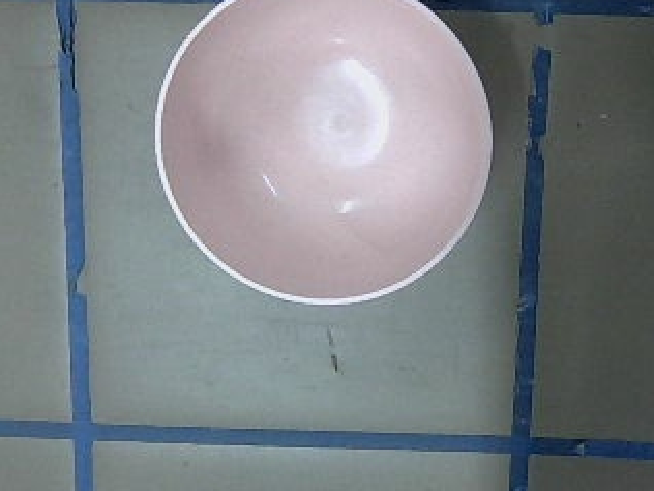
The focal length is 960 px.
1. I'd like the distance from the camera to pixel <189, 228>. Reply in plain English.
Measured from the camera, pixel <189, 228> is 43.6 cm away.
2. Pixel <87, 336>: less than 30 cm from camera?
No
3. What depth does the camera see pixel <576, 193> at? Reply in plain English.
The camera sees pixel <576, 193> at a depth of 48.3 cm.
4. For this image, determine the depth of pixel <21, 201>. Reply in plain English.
Along the camera's viewing axis, pixel <21, 201> is 52.0 cm out.
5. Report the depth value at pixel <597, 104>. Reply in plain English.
The distance from the camera to pixel <597, 104> is 47.0 cm.
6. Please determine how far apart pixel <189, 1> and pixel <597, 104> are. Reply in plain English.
The real-world distance between pixel <189, 1> and pixel <597, 104> is approximately 21.1 cm.
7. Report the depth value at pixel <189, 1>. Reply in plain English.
By my estimate, pixel <189, 1> is 48.2 cm from the camera.
